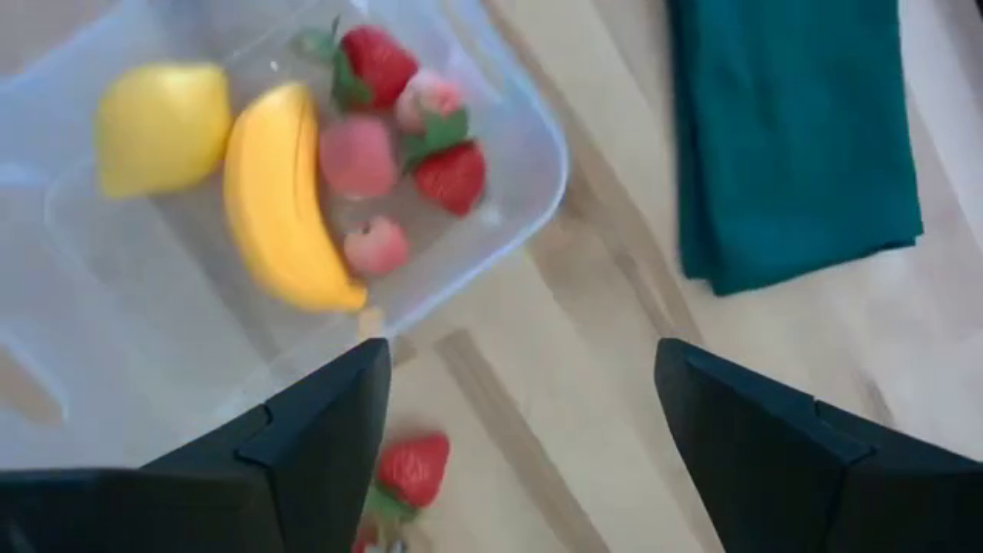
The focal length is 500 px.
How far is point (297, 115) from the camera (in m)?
0.199
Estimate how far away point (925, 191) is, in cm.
27.0
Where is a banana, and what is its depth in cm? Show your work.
Position in the image: (284, 194)
Edge pixels: (253, 103), (312, 311)
Apparent span = √((312 − 253)² + (311 − 103)²) = 216 px
Real span ≈ 8.6 cm
Distance = focal length × real span / apparent span = 500 × 8.6 / 216 = 19.9 cm
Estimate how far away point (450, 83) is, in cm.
21.1
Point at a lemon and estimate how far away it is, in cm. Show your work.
Position in the image: (162, 126)
Edge pixels: (153, 64), (172, 190)
Apparent span = √((172 − 153)² + (190 − 64)²) = 127 px
Real span ≈ 4.6 cm
Distance = focal length × real span / apparent span = 500 × 4.6 / 127 = 18.1 cm
